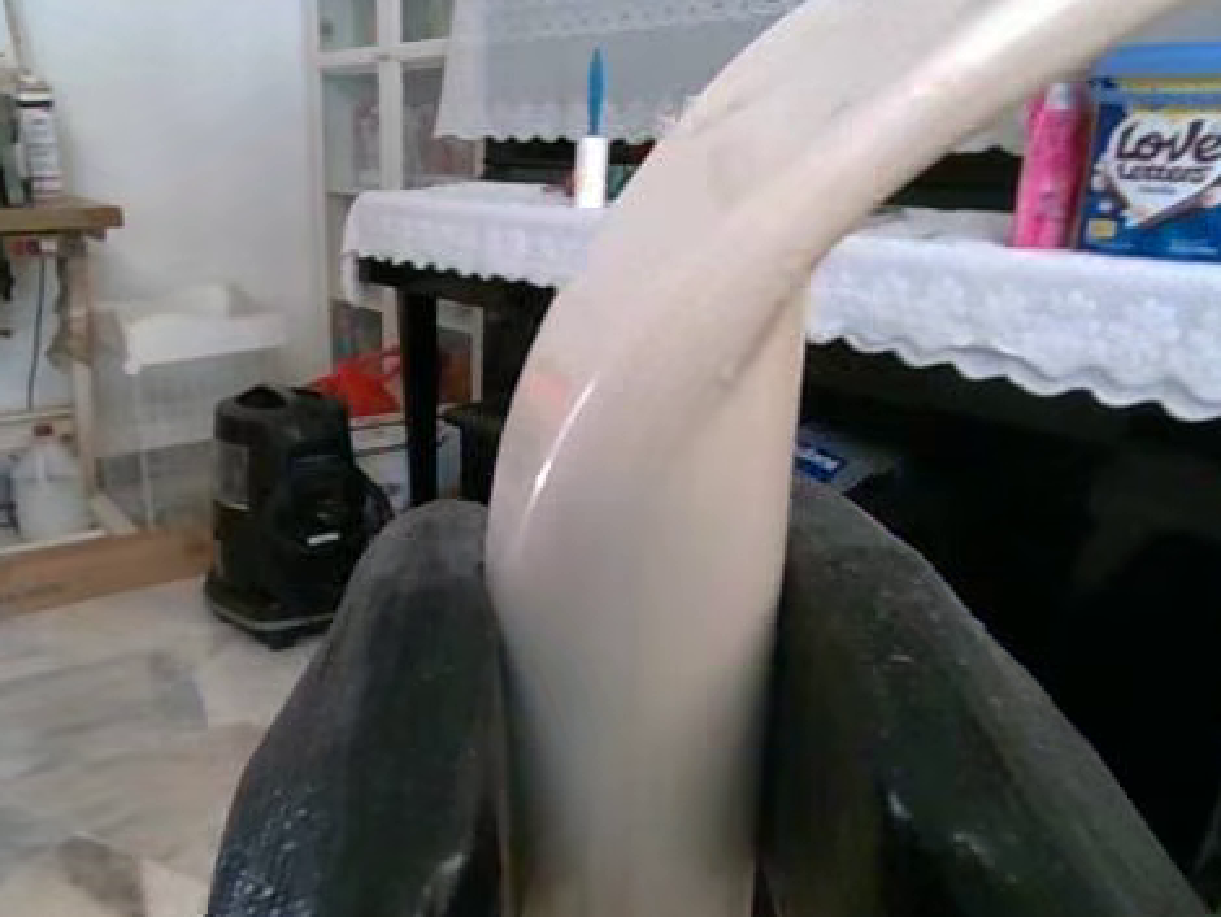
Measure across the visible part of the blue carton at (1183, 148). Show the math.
Real size ≈ 17.1 cm
Opposite edges: (1183, 45), (1183, 258)
Size in the image = 258 - 45 = 213 px
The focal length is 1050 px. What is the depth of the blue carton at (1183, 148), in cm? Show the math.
Distance = focal length · real size / size in the image = 1050 · 17.1 / 213 = 84.3 cm
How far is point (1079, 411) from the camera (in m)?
0.94
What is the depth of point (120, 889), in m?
1.21
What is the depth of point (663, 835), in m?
0.08
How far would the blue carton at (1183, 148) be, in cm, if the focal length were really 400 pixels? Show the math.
Distance = focal length · real size / size in the image = 400 · 17.1 / 213 = 32.1 cm
